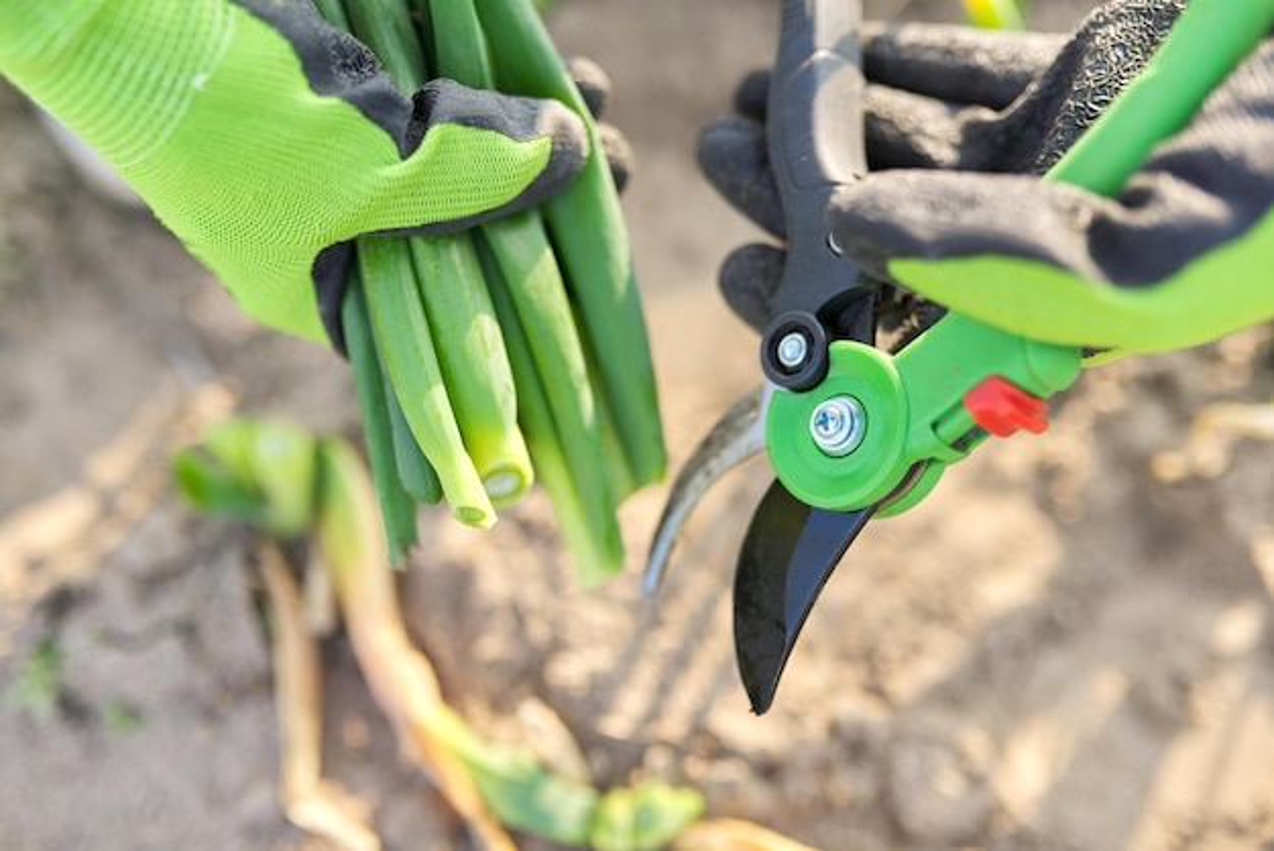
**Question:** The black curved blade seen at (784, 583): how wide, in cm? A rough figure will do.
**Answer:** Approx. 2 cm.

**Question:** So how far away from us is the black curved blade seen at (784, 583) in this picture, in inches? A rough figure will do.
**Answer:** Approx. 15 in.

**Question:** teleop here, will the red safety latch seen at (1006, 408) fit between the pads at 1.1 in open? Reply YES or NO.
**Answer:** YES.

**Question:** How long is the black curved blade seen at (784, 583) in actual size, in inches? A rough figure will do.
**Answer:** Approx. 2 in.

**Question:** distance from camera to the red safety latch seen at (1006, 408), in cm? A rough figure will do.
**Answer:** Approx. 34 cm.

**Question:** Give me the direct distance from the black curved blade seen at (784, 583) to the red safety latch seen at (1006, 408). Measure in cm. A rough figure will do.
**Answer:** Approx. 8 cm.

